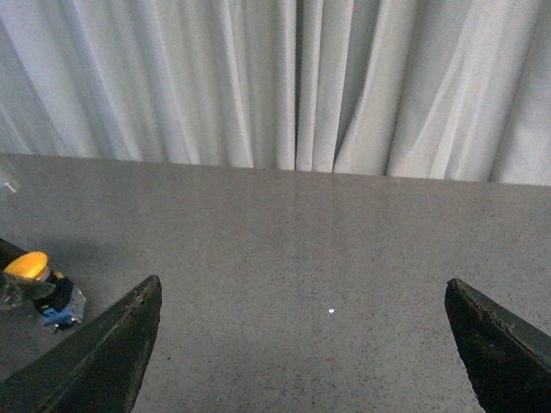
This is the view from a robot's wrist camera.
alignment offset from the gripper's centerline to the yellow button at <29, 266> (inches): left 9.4, down 5.3
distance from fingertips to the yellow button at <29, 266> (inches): 12.7
